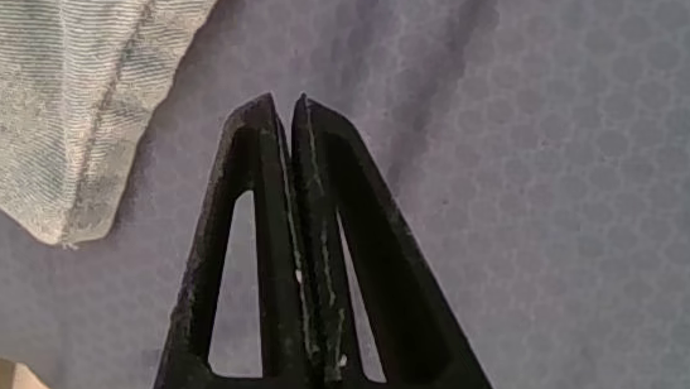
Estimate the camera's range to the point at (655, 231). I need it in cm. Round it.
20 cm
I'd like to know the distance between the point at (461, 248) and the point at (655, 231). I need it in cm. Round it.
5 cm
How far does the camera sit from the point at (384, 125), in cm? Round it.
21 cm
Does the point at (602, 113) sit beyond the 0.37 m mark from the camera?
no
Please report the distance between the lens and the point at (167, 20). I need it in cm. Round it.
21 cm
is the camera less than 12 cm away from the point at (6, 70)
no
